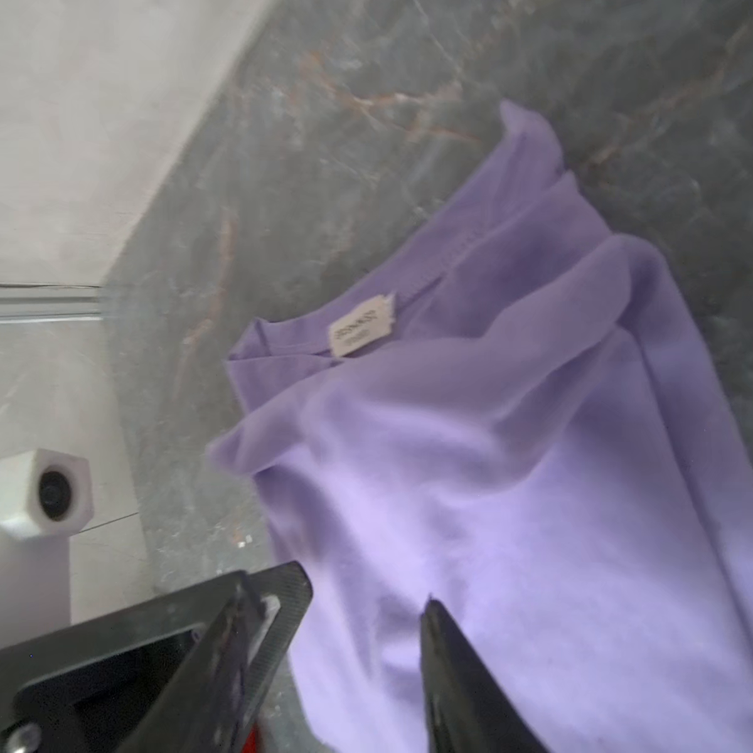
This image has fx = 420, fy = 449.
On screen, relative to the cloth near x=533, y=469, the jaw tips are lower.
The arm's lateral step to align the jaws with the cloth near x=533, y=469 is 6.0 centimetres right.
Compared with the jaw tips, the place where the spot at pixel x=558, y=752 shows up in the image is lower.
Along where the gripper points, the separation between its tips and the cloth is 3.7 centimetres.
